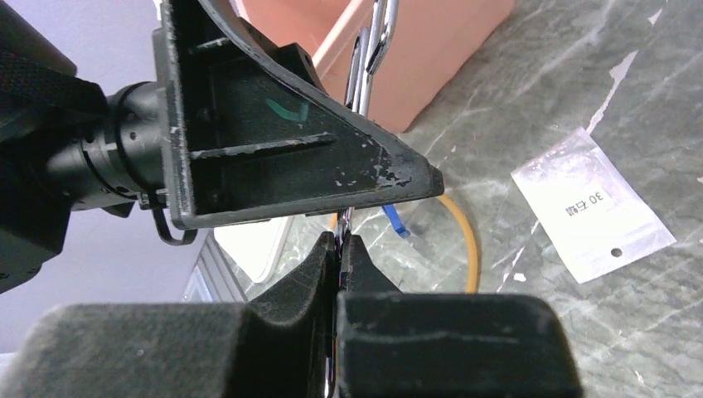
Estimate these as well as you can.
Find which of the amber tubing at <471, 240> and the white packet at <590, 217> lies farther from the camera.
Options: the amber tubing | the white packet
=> the amber tubing
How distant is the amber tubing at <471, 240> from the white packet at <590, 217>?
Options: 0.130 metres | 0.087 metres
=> 0.087 metres
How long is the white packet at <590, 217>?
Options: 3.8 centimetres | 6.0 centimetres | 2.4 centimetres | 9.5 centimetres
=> 9.5 centimetres
